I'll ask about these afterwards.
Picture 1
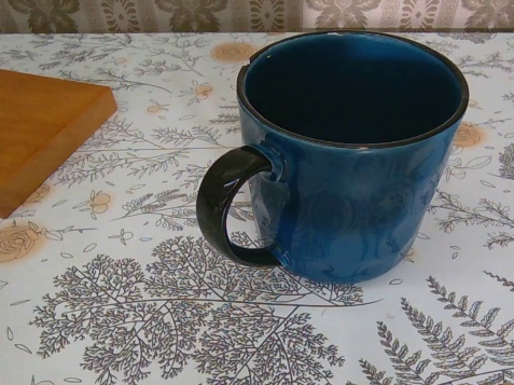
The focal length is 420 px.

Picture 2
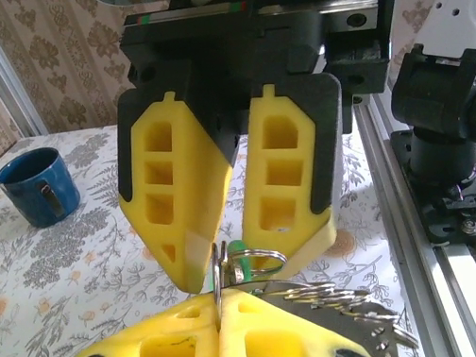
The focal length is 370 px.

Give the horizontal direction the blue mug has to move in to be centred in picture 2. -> Right.
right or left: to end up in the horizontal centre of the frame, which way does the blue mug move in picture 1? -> Left.
